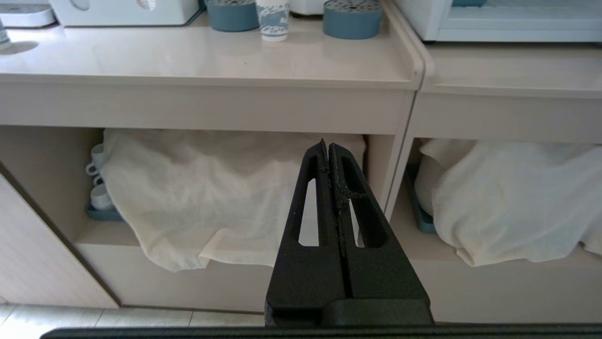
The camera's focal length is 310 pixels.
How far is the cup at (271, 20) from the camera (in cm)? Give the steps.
Real size ≈ 5.5 cm
Opposite edges: (259, 20), (288, 20)
Size in pixels = 288 − 259 = 29 px
Depth = focal length × real size / size in pixels = 310 × 5.5 / 29 = 58.8 cm
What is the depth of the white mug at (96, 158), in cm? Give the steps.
Real size ≈ 9.9 cm
Opposite edges: (91, 175), (101, 143)
Size in pixels = √((101 − 91)² + (175 − 143)²) = 34 px
Depth = focal length × real size / size in pixels = 310 × 9.9 / 34 = 90.3 cm
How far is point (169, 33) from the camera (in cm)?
63.8
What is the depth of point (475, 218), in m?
0.773
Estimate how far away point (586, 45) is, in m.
0.582
